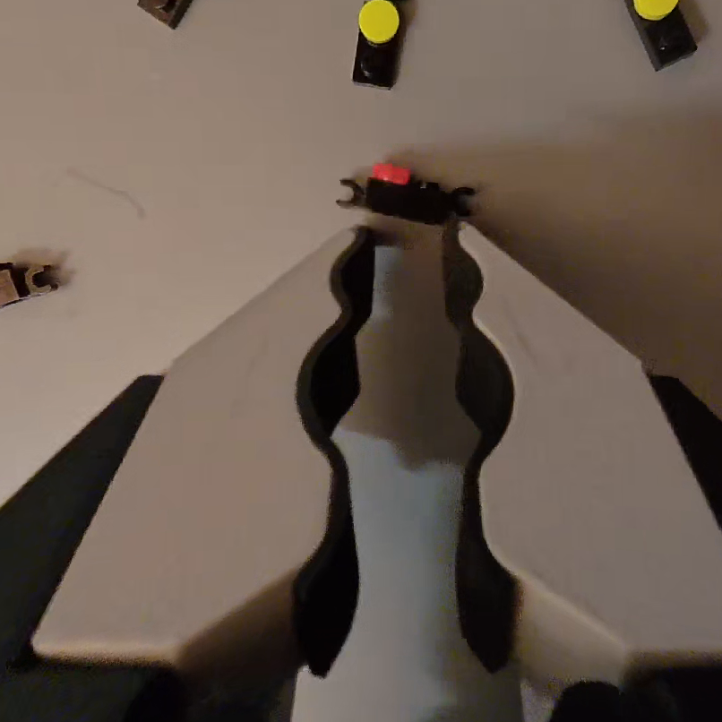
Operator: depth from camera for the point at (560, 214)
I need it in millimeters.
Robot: It's roughly 149 mm from the lens.
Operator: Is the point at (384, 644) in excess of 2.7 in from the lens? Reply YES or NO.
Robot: YES
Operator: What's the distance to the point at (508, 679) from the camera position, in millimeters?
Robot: Around 166 mm.
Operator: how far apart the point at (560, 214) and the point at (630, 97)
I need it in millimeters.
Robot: About 28 mm.
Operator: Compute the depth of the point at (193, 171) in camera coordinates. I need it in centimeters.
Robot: About 15.5 cm from the camera.
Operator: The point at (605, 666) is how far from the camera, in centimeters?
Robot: I'd estimate 6.5 cm.
